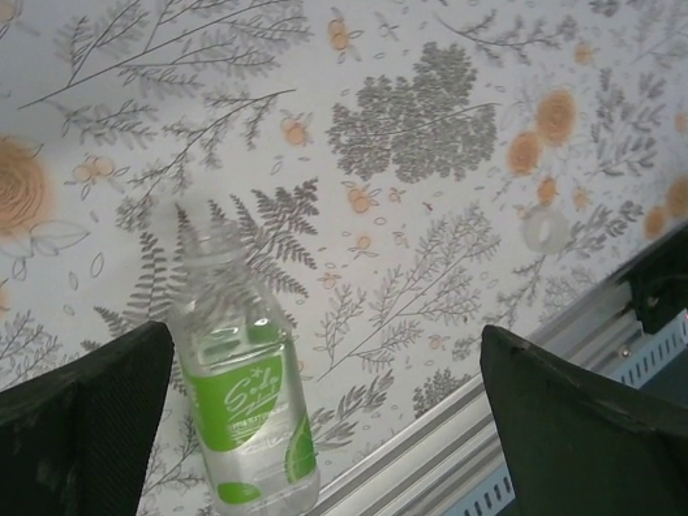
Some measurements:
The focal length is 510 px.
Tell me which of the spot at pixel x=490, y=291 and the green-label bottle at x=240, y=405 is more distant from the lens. the spot at pixel x=490, y=291
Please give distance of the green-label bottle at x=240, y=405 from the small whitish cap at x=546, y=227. 280 mm
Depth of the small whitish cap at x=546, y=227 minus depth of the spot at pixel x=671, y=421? 326 mm
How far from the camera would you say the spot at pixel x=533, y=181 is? 390 mm
